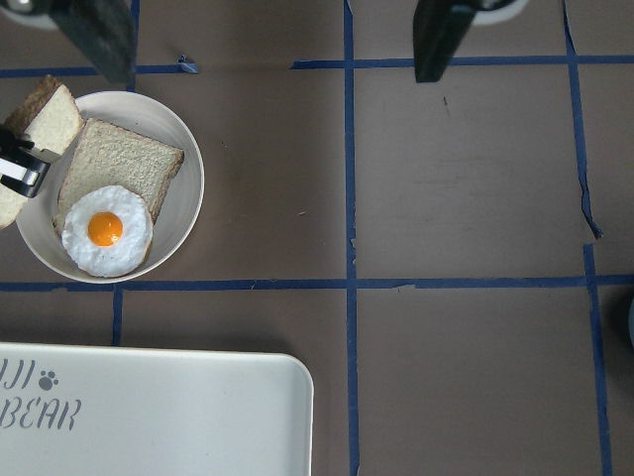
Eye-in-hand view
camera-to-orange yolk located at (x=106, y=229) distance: 17.5 inches
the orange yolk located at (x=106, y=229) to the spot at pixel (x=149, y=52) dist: 8.2 inches
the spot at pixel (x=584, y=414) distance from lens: 17.4 inches
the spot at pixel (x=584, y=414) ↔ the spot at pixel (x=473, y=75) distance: 14.1 inches
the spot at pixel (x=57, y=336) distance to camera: 18.5 inches
